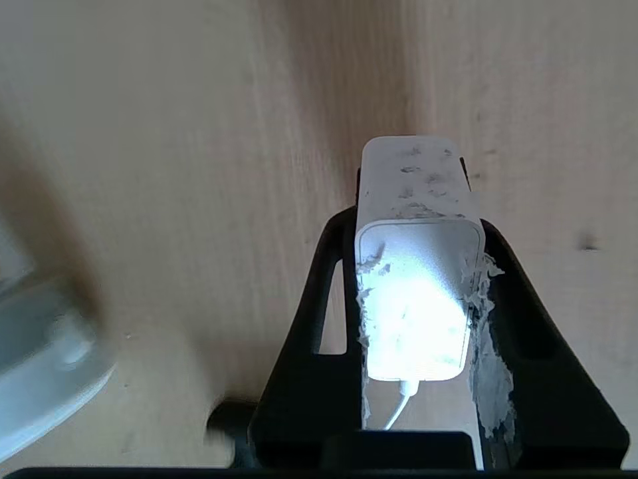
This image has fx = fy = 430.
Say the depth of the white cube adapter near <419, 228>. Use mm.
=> 98 millimeters
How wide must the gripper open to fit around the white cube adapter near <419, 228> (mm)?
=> 29 millimeters
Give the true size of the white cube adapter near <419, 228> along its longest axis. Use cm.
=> 6.9 centimeters
